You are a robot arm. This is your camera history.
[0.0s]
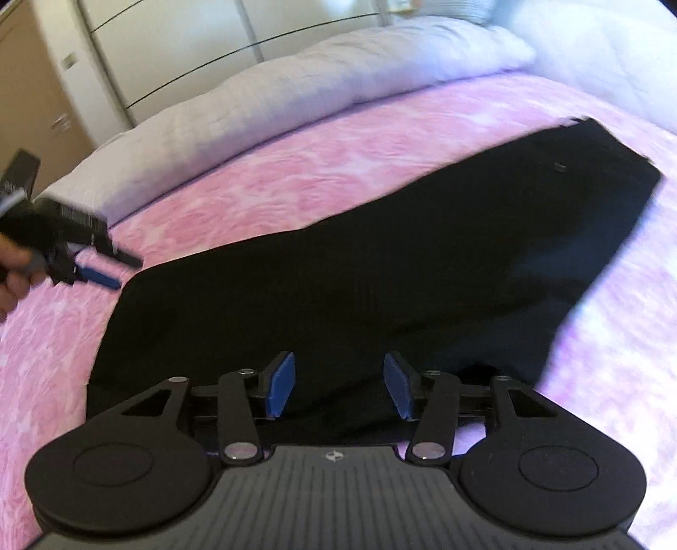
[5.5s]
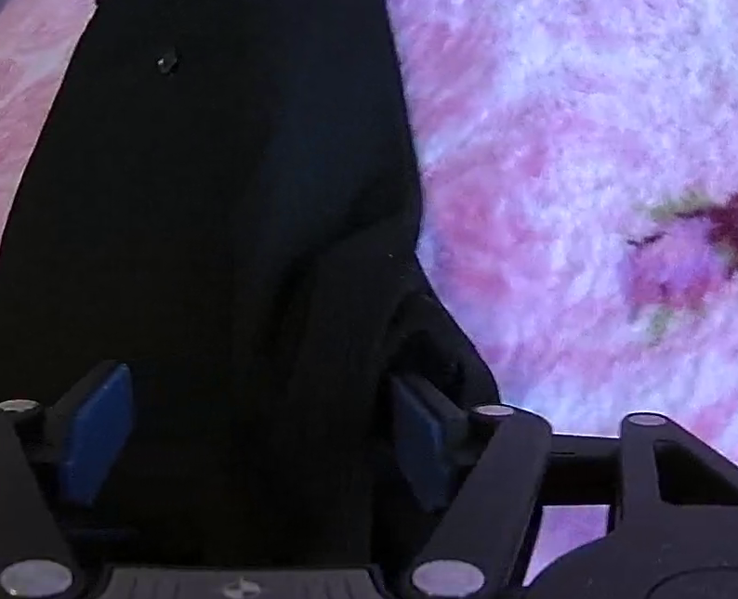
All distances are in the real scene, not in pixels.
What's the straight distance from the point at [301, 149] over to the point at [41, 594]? 17.7 cm.
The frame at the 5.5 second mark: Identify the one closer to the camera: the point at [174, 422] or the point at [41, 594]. The point at [41, 594].
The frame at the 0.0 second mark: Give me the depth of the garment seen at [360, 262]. 26.8 cm.
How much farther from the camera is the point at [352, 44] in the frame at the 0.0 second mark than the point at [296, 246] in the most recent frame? 42.6 cm.
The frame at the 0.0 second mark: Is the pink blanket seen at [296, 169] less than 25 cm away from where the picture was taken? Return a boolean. False
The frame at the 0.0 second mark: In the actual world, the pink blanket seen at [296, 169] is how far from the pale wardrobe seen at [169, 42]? 161.8 cm.
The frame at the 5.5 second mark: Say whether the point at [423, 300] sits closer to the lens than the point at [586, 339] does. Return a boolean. True
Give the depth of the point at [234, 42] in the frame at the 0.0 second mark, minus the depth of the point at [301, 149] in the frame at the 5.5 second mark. 111.5 cm.
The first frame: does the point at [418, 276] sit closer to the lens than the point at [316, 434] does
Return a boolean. False
